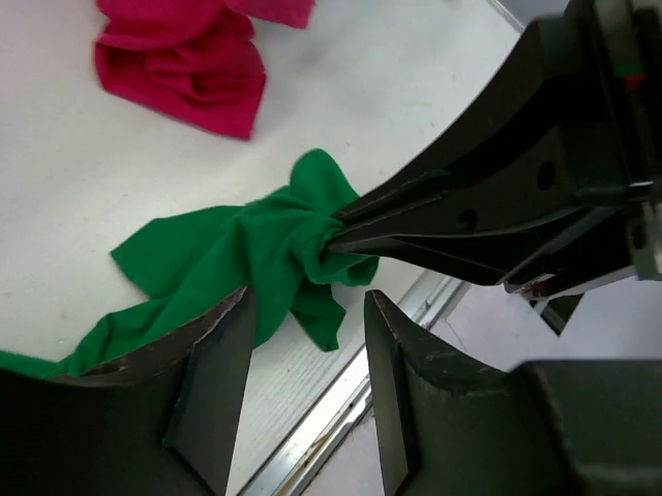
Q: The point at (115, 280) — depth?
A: 34.5 cm.
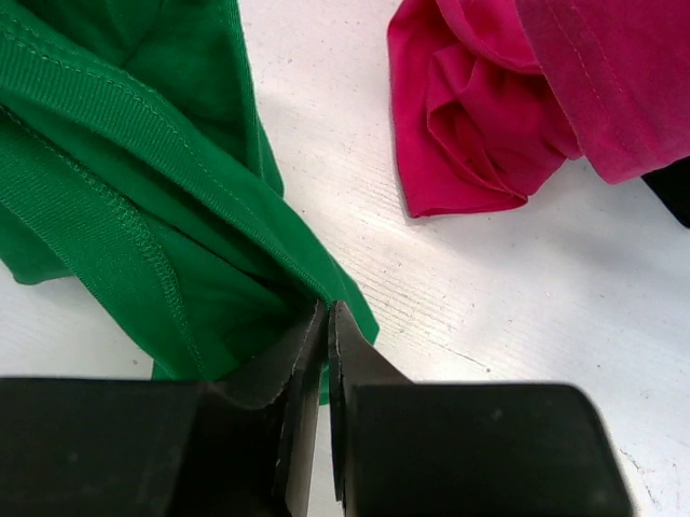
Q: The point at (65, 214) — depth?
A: 11.0 cm.
